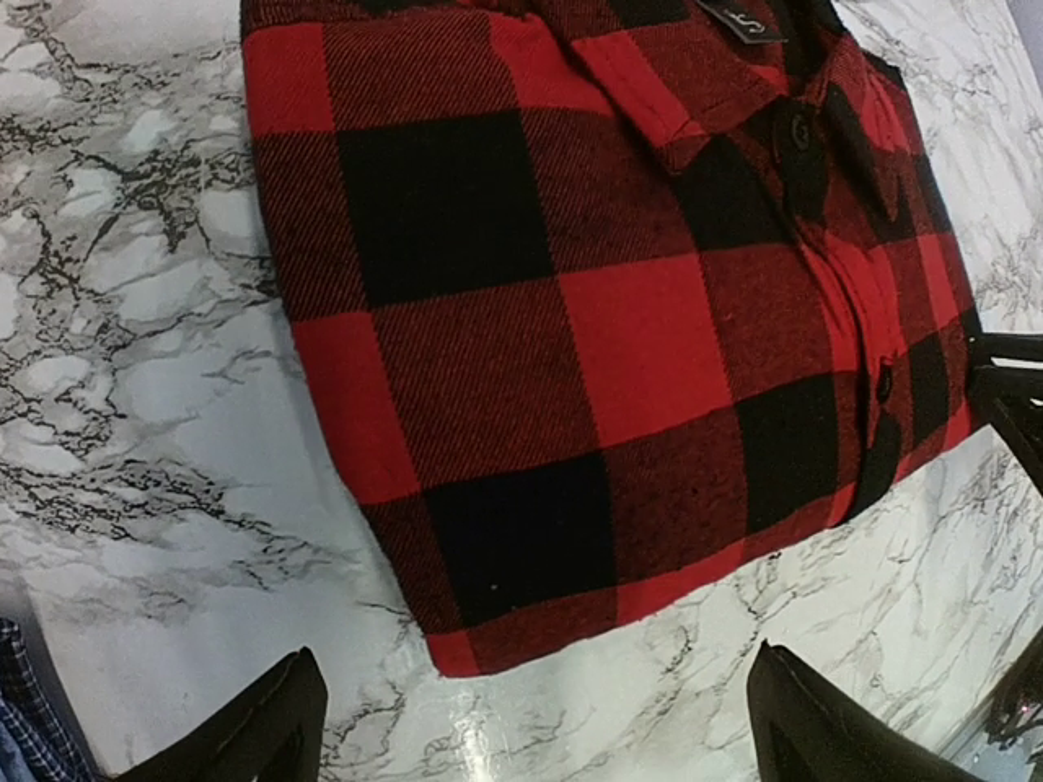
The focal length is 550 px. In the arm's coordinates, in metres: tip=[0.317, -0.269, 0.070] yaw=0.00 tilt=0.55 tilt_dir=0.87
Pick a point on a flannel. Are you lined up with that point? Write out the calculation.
Flannel: pixel (624, 285)
Going straight down, the gripper lands at: (490, 628)
Offset right in the picture ~ 0.028 m
Offset up in the picture ~ 0.077 m
Picture right, in the arm's axes = (cos(yaw), sin(yaw)) = (cos(0.00), sin(0.00)) = (1.000, 0.000)
Picture up, in the arm's axes = (-sin(yaw), cos(yaw)) = (0.000, 1.000)
Move = offset right * picture right + offset up * picture up = 0.028 * (1.000, 0.000) + 0.077 * (0.000, 1.000) = (0.028, 0.077) m
Goal = tip + move = (0.317, -0.269) + (0.028, 0.077) = (0.345, -0.192) m
Distance to move = sqrt(0.028**2 + 0.077**2) = 0.082 m
Lined up (within 0.02 m)? 0.082 >= 0.02, so no
